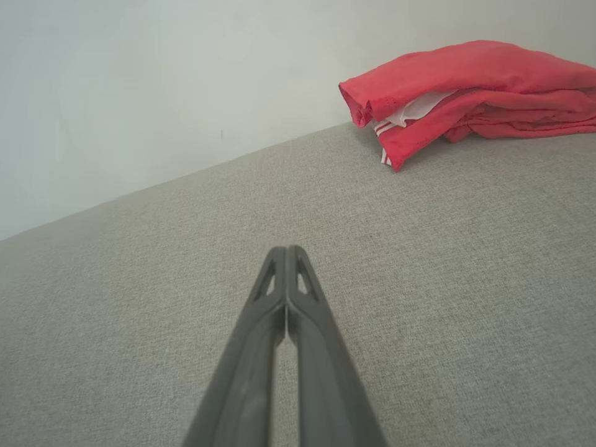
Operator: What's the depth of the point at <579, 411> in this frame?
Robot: Looks like 11.6 cm.
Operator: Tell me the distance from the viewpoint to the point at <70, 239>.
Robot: I'd estimate 35.9 cm.
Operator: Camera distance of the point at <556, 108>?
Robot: Looks like 25.8 cm.
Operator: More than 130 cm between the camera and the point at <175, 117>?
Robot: no
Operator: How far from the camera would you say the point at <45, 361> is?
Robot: Somewhere near 20.8 cm.
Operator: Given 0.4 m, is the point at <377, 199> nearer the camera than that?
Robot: yes
